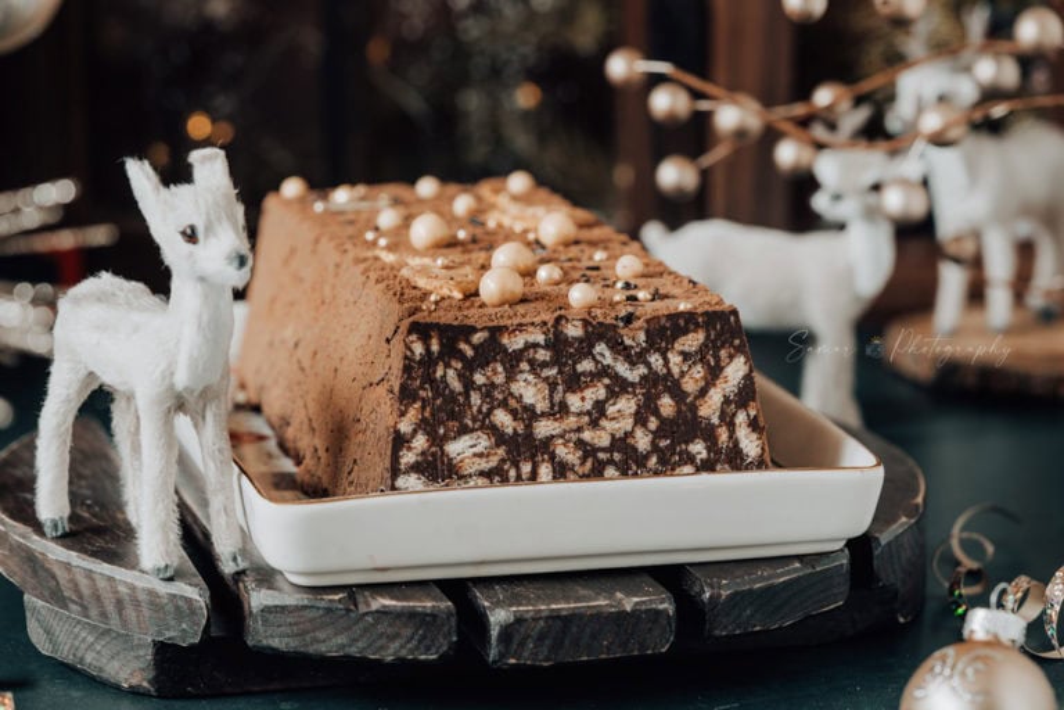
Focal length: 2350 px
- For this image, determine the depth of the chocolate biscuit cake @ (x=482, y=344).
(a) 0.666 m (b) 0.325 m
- a
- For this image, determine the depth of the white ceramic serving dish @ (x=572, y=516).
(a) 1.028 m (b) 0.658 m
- b
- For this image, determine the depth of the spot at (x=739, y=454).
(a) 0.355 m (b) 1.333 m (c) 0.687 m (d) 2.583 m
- c
